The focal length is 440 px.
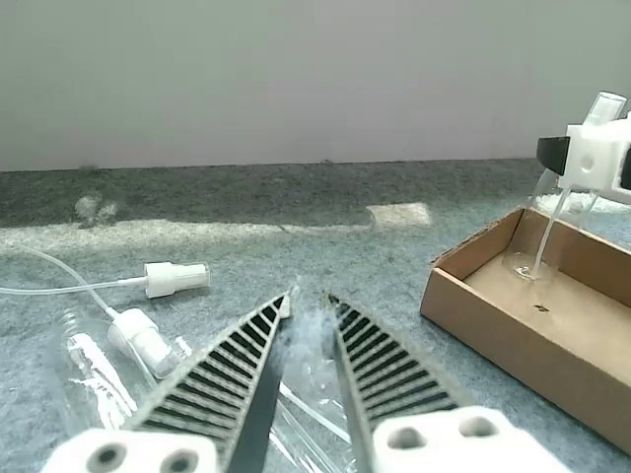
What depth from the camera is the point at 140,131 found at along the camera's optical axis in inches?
16.73

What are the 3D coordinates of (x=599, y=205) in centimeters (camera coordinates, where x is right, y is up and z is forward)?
(32.1, 3.4, 50.4)

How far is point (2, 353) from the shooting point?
0.807ft

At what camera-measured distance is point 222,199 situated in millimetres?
412

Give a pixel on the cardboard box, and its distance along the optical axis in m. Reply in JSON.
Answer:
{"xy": [493, 325], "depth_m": 0.274}

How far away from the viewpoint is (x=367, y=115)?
0.490 m

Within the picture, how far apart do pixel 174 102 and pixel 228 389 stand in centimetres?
38.0

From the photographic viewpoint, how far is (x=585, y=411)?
248 millimetres

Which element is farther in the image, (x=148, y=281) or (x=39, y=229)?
(x=39, y=229)

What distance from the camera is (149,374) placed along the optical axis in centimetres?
24.7

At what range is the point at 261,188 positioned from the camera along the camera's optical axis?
437 mm

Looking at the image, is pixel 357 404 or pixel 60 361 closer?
pixel 357 404

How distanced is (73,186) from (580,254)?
43.7cm

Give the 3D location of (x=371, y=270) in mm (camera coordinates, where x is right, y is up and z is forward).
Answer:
(44, -28, 351)

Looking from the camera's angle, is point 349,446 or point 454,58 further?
point 454,58

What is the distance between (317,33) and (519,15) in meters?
0.224

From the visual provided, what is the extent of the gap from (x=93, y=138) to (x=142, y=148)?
4.3cm

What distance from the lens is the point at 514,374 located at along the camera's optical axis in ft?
0.903
